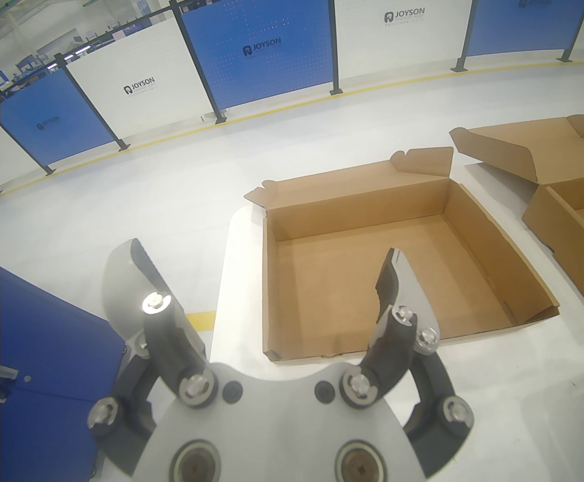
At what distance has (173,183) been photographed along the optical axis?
2.121 m

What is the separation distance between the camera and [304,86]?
262.0 cm

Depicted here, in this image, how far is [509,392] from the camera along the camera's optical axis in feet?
0.695

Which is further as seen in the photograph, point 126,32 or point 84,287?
point 126,32

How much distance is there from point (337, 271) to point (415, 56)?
3310mm

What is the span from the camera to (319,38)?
2.208 metres

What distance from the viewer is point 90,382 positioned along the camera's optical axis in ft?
2.852

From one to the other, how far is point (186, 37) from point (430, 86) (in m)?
2.692

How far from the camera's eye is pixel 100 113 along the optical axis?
2675 millimetres

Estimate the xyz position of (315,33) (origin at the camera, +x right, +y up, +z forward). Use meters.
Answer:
(0.336, 2.177, 2.177)

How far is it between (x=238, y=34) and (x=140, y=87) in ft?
4.355

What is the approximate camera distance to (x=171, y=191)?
203.3cm

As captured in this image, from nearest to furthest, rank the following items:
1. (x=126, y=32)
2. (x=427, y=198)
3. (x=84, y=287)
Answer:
(x=427, y=198)
(x=84, y=287)
(x=126, y=32)

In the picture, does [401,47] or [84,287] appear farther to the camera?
[401,47]

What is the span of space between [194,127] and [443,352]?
347.9 centimetres

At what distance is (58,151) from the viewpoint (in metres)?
3.010

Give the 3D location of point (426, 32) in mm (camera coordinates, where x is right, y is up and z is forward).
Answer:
(1558, 2256, 2143)

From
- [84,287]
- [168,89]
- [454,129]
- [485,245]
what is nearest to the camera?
[485,245]

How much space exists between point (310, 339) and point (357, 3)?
3.066 metres

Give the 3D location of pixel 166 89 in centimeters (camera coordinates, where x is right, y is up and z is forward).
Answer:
(-140.9, 182.8, 253.4)

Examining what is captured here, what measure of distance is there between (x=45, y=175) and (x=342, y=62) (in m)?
4.697

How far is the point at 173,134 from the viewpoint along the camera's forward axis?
2.946 m

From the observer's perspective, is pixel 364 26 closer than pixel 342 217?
No
